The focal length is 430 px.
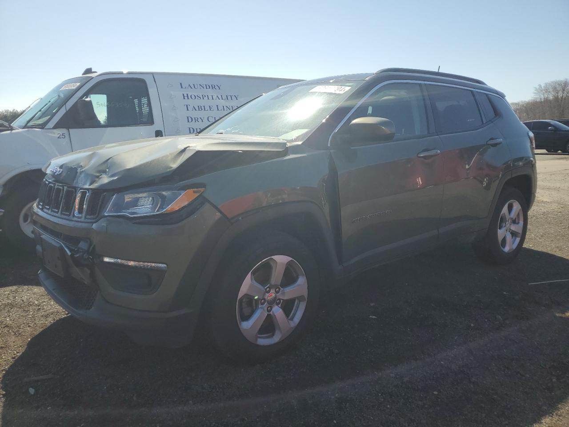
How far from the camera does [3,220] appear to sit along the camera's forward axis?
15.6 ft

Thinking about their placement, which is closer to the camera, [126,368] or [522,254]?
[126,368]

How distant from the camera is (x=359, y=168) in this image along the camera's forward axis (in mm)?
3033

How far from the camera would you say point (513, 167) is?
4441mm

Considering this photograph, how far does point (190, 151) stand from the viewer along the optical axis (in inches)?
94.5

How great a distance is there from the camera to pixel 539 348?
2.93 metres

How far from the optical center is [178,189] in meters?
2.27

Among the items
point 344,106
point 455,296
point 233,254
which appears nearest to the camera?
point 233,254

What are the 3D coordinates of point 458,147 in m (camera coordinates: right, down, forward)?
(1.55, -0.59, 3.84)

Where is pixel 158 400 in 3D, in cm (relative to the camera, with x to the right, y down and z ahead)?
(-69, 102, 236)

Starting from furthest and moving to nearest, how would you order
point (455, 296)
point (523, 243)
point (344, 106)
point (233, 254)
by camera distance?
point (523, 243)
point (455, 296)
point (344, 106)
point (233, 254)

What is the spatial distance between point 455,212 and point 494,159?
2.62 ft

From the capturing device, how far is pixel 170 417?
2.22 meters

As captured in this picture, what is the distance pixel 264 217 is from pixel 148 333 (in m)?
0.90

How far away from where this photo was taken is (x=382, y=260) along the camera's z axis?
3344mm

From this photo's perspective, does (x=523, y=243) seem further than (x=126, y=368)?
Yes

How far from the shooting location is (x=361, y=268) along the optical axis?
3170 mm

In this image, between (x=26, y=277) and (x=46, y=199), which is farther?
(x=26, y=277)

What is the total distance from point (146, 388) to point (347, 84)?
8.45 ft

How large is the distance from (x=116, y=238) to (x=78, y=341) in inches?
46.5

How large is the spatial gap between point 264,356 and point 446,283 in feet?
7.23

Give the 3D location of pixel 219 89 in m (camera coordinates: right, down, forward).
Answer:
(-1.02, -1.94, 6.78)

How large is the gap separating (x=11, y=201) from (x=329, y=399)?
4.27 metres
